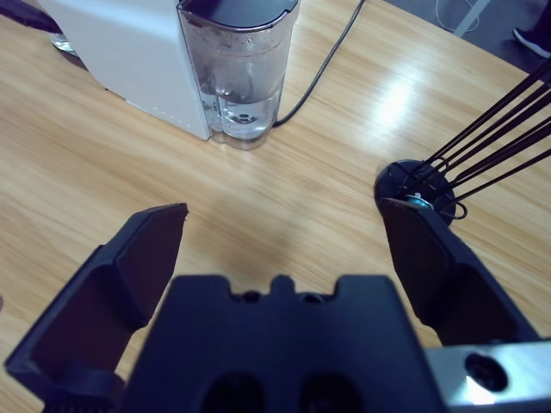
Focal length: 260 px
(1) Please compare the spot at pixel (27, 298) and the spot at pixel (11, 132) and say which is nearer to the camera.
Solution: spot at pixel (27, 298)
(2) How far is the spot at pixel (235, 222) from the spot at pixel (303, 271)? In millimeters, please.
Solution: 101
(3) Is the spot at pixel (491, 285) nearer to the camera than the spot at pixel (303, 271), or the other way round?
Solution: spot at pixel (491, 285)
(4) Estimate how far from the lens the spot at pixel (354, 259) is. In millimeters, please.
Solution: 314
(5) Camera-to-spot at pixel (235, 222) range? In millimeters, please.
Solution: 311
